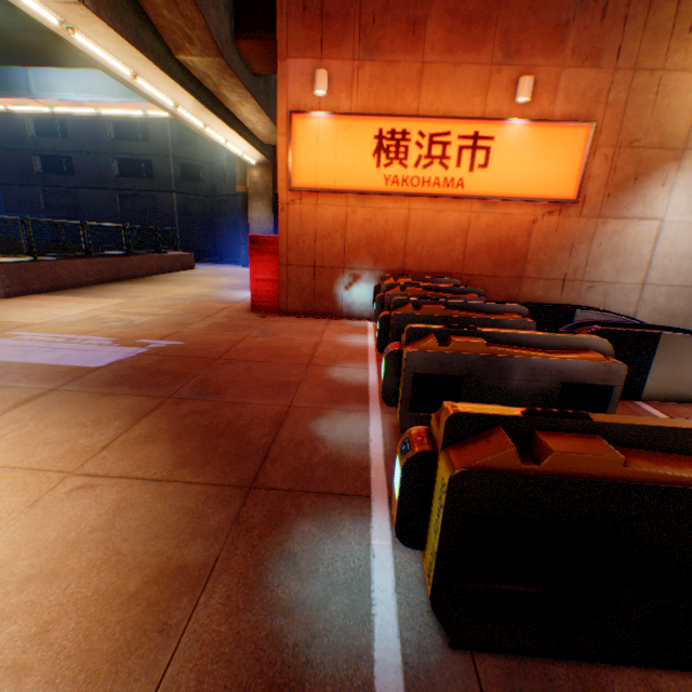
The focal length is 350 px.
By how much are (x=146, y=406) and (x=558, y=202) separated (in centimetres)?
926

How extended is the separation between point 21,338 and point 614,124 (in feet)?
42.4

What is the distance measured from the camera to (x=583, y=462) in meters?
1.46

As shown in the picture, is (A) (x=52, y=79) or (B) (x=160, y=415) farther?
(A) (x=52, y=79)

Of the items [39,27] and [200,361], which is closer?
[200,361]

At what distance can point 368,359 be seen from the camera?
6117mm

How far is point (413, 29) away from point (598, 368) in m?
8.28

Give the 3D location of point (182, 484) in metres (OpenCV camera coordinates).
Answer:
(-1.34, 1.14, 2.84)

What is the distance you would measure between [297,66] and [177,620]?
9.73 m

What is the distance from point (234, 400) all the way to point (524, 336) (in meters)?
3.36

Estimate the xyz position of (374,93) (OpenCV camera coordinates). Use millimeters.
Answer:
(648, -5706, 7820)

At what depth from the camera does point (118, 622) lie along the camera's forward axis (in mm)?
1819

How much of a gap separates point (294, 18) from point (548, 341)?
28.8ft

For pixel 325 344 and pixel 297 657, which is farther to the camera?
pixel 325 344

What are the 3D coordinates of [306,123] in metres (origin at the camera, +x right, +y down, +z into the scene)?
(-0.90, -5.07, 7.89)

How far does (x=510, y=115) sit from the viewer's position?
7793 mm

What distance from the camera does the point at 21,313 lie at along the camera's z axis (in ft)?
26.7

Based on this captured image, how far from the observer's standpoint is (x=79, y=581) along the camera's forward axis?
2020 millimetres

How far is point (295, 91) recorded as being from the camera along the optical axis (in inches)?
311

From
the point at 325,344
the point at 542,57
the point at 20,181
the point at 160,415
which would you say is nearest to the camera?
the point at 160,415

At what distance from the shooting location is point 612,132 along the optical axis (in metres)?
7.78

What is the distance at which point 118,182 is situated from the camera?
105 ft

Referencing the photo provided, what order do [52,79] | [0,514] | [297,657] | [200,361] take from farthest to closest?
1. [52,79]
2. [200,361]
3. [0,514]
4. [297,657]
